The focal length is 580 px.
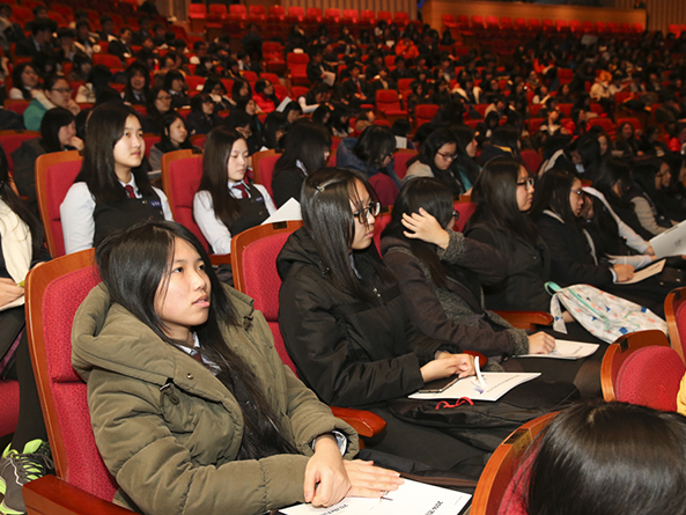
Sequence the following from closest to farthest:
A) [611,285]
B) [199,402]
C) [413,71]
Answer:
[199,402]
[611,285]
[413,71]

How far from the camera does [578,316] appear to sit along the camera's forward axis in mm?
2262

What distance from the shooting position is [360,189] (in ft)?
5.56

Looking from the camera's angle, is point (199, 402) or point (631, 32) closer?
point (199, 402)

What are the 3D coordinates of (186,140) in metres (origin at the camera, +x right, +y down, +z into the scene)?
(-1.15, -0.86, 4.25)

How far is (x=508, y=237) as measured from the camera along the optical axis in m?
2.47

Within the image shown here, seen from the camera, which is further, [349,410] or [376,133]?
[376,133]

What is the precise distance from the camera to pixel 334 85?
8.64 m

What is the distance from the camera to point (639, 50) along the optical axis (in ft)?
46.9

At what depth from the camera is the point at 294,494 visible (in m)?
1.09

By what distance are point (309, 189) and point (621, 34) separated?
16.9 metres

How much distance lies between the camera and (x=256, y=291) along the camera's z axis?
1761mm

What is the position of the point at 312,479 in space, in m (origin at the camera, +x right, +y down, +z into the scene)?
(-0.06, 0.43, 1.11)

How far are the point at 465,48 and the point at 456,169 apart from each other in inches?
415

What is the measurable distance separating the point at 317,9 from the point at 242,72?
602 cm

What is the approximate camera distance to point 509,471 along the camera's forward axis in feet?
2.91

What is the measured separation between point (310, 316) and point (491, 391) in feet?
1.73

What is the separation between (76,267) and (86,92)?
200 inches

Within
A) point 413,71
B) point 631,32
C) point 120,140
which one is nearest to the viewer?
point 120,140

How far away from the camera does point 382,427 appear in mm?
1390

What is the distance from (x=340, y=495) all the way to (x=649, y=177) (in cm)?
393

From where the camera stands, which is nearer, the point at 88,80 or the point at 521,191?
the point at 521,191

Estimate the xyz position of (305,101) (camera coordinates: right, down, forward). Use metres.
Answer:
(-0.46, -1.96, 7.23)
